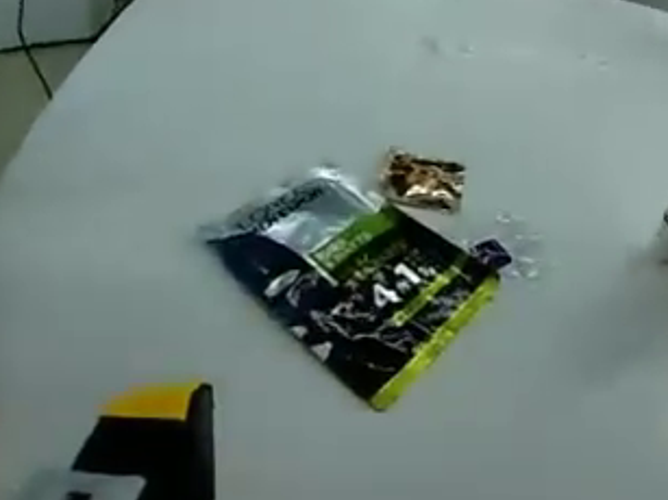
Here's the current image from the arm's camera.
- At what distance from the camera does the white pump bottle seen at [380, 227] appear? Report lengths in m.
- not in view
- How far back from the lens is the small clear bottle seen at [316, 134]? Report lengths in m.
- not in view
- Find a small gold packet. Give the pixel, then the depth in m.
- [425, 179], 0.343m
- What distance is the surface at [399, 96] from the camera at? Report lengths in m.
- 0.436m
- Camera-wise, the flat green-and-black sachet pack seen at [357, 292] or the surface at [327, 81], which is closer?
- the flat green-and-black sachet pack seen at [357, 292]
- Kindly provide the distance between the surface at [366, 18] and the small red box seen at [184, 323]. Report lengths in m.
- not in the image
